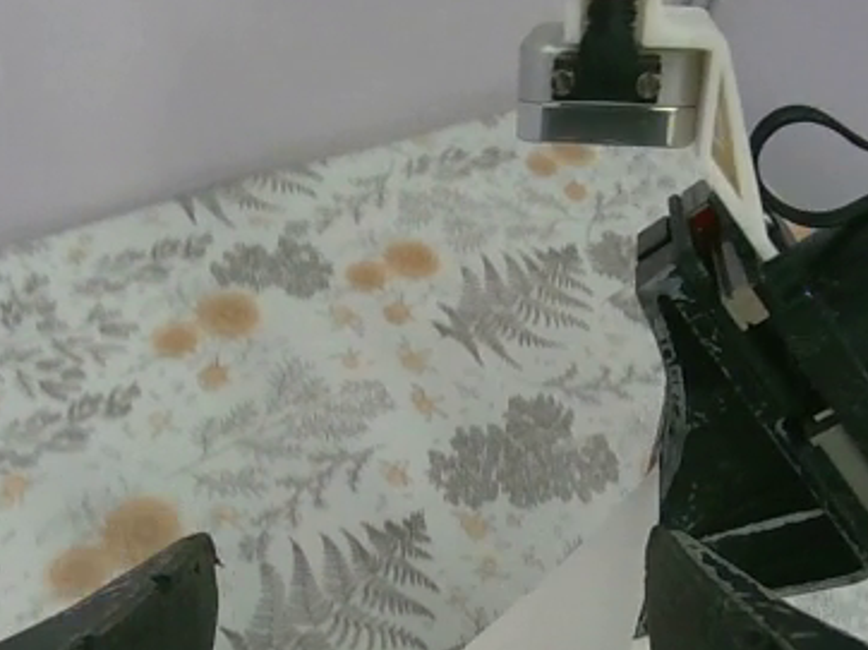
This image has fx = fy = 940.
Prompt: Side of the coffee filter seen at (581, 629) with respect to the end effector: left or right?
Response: right

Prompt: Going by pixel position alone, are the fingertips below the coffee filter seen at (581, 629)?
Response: no

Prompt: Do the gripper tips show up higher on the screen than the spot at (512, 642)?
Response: yes

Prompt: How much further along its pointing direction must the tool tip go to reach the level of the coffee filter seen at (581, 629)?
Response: 4.8 centimeters

